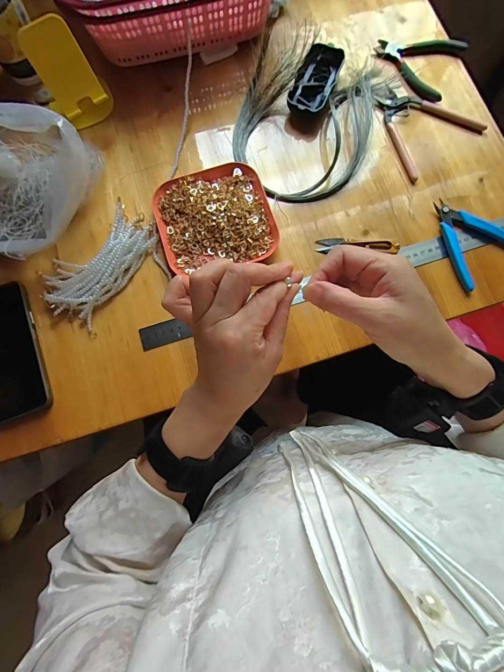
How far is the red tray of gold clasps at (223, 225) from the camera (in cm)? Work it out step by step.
Edge pixels: (159, 236), (269, 205)
Physical size across the line of sight ≈ 14.7 cm
Size in pixels = √((269 - 159)² + (236 - 205)²) = 114 px
Focal length ≈ 340 px
Depth = focal length × physical size / size in pixels = 340 × 14.7 / 114 = 43.8 cm
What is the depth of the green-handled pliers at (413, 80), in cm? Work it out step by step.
Edge pixels: (374, 48), (467, 48)
Physical size across the line of sight ≈ 13.4 cm
Size in pixels = 467 - 374 = 93 px
Depth = focal length × physical size / size in pixels = 340 × 13.4 / 93 = 49.0 cm
